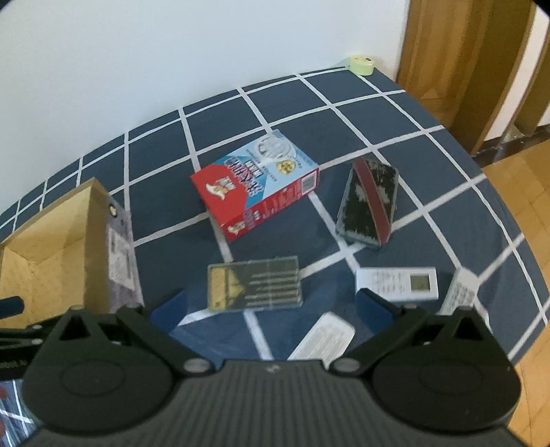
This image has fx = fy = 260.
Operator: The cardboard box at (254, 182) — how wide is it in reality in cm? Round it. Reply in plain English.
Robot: My estimate is 16 centimetres.
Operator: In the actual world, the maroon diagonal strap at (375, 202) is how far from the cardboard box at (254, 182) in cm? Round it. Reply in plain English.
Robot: roughly 18 centimetres
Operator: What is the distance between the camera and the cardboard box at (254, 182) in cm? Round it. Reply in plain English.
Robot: 35 centimetres.
